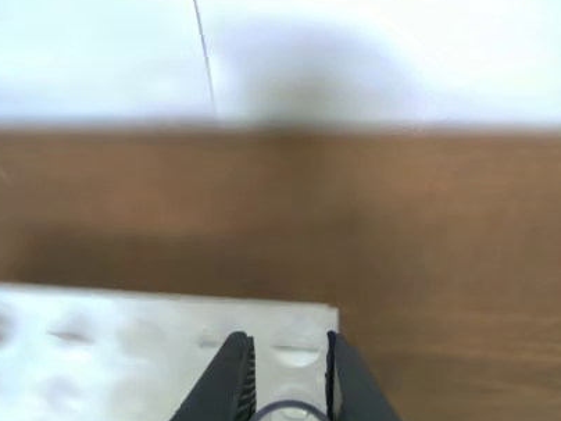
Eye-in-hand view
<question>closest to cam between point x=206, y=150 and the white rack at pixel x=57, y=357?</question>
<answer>The white rack at pixel x=57, y=357 is nearer.</answer>
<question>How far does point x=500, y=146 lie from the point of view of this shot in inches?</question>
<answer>Somewhere near 12.9 inches.</answer>
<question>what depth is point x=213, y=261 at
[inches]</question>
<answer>It's roughly 11.3 inches from the lens.</answer>
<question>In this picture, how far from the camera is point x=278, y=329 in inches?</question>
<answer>About 6.9 inches.</answer>
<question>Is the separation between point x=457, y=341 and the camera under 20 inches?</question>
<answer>Yes.</answer>
